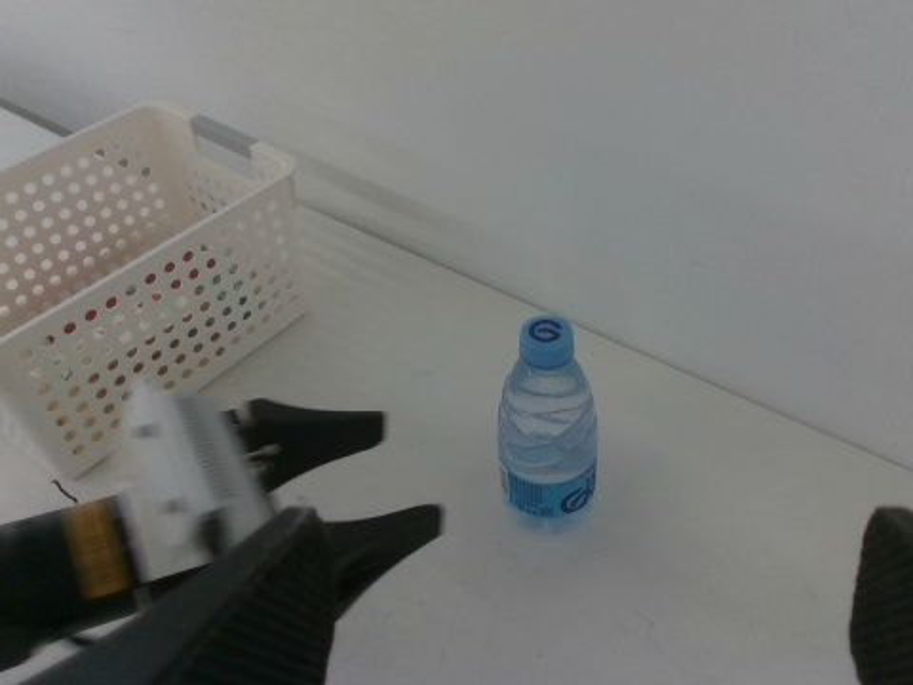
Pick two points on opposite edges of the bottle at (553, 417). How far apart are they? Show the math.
Actual span: about 5.9 cm
Edge pixels: (499, 417), (596, 417)
Span in the image = 596 - 499 = 97 px
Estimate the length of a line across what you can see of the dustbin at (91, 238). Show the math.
Actual span: about 21.3 cm
Edge pixels: (33, 158), (198, 386)
Span in the image = sqrt((198 - 33)^2 + (386 - 158)^2) = 281 px
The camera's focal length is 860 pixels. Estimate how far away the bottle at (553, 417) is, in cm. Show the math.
Distance = focal length * actual span / span in the image = 860 * 5.9 / 97 = 52.3 cm
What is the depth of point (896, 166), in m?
0.492
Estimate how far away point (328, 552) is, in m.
0.116
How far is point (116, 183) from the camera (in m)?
0.721
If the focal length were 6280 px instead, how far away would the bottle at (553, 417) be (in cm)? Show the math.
Distance = focal length * actual span / span in the image = 6280 * 5.9 / 97 = 382.0 cm
